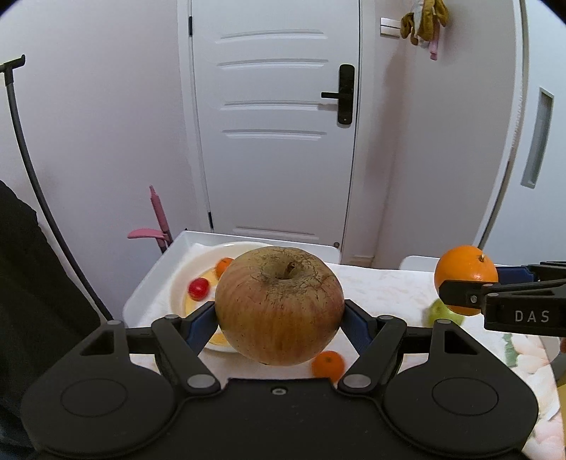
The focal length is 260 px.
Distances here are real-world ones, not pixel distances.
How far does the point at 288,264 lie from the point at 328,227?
128.5 cm

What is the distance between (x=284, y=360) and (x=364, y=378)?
2.59 inches

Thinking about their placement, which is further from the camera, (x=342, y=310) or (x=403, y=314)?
(x=403, y=314)

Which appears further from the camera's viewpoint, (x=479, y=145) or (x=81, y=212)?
(x=81, y=212)

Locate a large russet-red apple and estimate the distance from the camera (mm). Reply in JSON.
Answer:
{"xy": [279, 306], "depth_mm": 115}

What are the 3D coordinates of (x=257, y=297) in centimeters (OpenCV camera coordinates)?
(-1.0, 2.3, 11.8)

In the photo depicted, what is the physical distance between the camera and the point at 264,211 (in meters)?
1.408

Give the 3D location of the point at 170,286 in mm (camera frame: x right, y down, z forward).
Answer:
(-149, 56, 337)

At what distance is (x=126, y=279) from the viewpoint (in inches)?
35.66

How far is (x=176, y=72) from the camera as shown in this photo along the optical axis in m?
0.970

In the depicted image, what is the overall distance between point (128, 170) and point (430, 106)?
105.6 centimetres

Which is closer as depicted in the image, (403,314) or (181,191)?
(403,314)

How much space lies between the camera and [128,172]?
2.782ft

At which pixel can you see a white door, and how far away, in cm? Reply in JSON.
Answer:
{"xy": [276, 141], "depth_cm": 116.6}

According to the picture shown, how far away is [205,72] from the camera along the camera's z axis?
1003 millimetres

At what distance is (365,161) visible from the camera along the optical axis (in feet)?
3.733

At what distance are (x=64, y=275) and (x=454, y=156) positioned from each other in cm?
100.9

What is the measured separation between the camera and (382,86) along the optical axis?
0.912 m

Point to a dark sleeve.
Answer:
(31, 283)

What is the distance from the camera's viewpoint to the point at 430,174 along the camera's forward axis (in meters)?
0.670
